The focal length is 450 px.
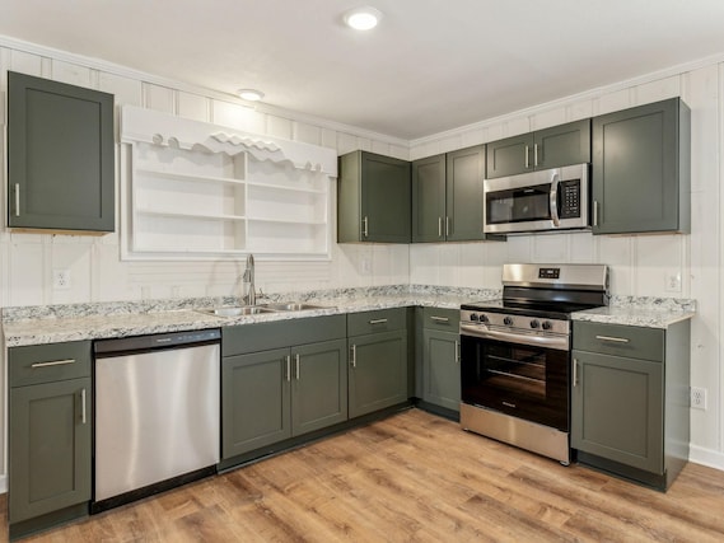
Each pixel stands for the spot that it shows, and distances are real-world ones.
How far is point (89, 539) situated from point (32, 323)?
1111 millimetres

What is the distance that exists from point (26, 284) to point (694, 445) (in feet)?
13.1

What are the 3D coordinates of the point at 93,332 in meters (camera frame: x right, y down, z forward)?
(-1.27, 0.29, 2.12)

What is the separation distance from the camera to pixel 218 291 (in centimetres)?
321

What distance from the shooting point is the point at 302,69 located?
110 inches

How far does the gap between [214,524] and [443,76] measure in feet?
9.36

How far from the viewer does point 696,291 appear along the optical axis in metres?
2.77

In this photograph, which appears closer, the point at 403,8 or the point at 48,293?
the point at 403,8

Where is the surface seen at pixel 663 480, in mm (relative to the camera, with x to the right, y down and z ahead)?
(1598, 1106, 2419)

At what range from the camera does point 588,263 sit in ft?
10.5

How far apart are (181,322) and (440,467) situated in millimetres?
1729

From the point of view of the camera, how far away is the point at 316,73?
286 cm

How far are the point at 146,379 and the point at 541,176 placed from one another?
2.76 metres

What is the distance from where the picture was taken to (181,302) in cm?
299

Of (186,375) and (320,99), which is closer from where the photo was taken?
(186,375)

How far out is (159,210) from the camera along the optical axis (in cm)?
291

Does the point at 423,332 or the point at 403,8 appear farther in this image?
the point at 423,332

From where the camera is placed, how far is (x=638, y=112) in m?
2.72

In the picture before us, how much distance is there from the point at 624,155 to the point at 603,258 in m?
0.72

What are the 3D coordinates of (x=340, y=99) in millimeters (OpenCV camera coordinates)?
(-161, -1272, 3348)

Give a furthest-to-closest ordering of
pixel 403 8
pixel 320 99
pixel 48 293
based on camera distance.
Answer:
pixel 320 99, pixel 48 293, pixel 403 8

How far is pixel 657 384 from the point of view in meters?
2.41

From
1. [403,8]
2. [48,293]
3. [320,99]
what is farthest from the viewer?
[320,99]
